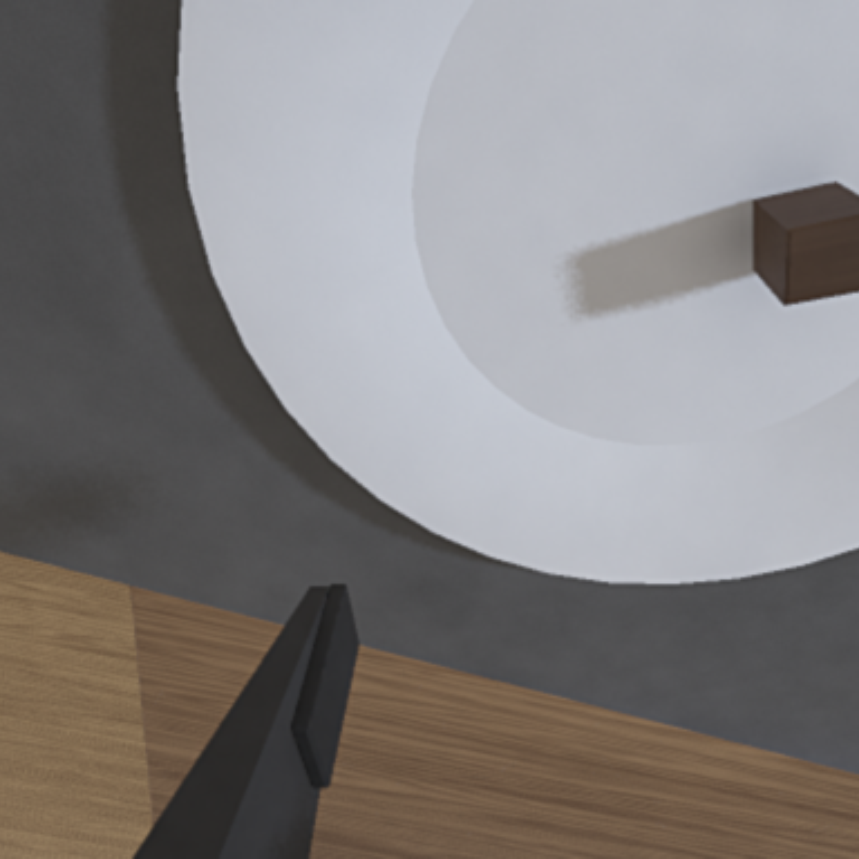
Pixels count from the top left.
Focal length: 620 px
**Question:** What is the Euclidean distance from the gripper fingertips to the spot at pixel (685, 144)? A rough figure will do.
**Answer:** ~12 cm

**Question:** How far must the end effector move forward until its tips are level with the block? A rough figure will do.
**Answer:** ~8 cm

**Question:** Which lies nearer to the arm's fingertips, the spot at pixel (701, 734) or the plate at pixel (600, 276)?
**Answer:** The plate

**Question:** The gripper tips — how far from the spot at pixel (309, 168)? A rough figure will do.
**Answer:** ~13 cm

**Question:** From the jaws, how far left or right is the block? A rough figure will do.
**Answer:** Right by 5 cm

